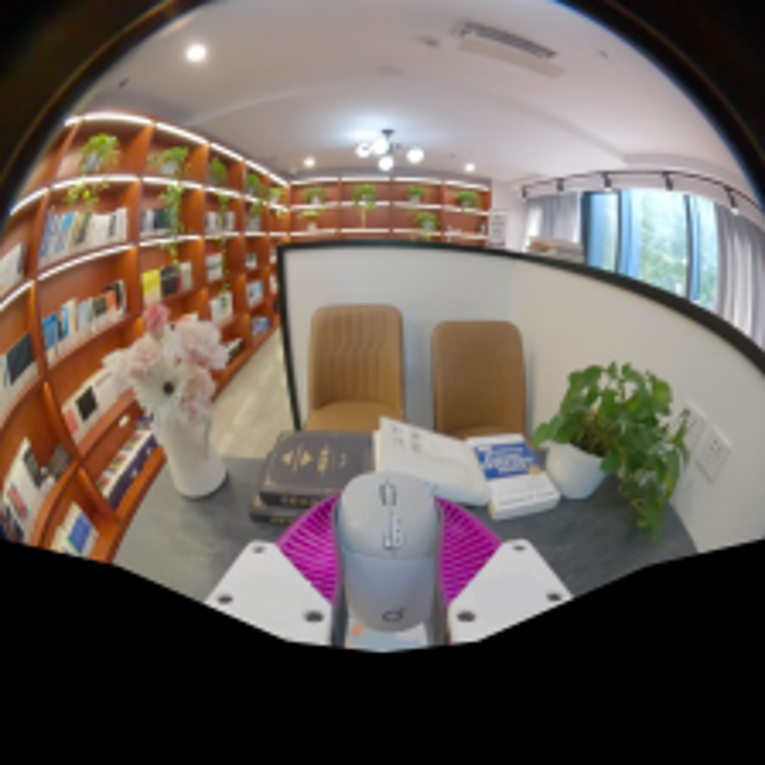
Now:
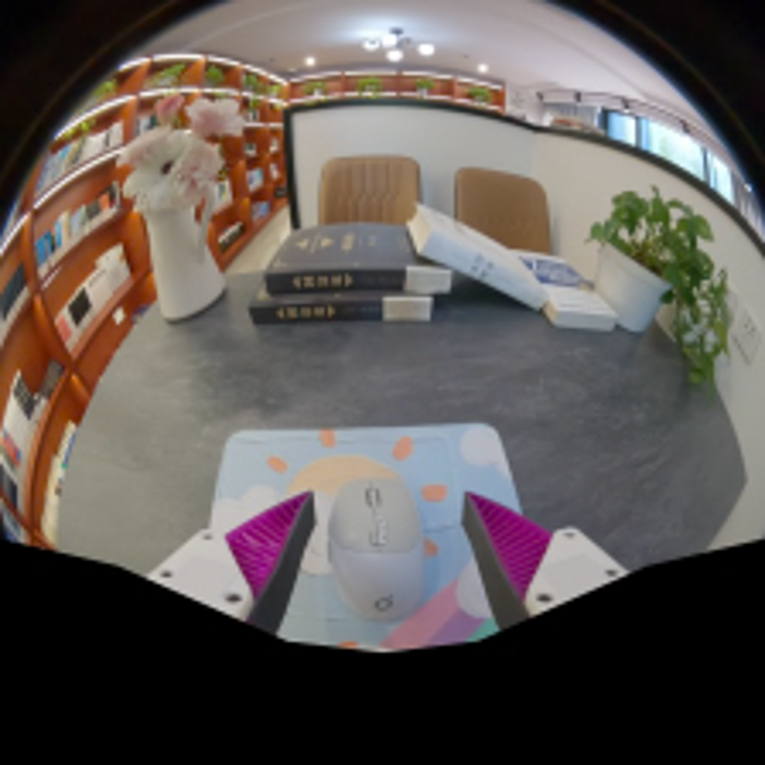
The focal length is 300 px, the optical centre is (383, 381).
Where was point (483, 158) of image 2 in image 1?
[463, 297]
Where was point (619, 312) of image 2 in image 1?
[564, 489]
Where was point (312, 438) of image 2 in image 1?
hidden
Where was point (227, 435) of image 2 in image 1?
hidden
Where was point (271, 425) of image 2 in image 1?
hidden
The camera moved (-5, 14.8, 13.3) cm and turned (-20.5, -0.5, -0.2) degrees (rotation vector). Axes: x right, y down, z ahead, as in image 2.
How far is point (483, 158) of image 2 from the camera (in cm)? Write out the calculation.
Same point in image 1: (463, 297)
Lens distortion: too large to triangulate
Estimated depth ≈ 100.3 cm
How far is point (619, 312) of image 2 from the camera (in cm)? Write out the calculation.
Same point in image 1: (564, 489)
Lens distortion: too large to triangulate
Estimated depth ≈ 38.5 cm
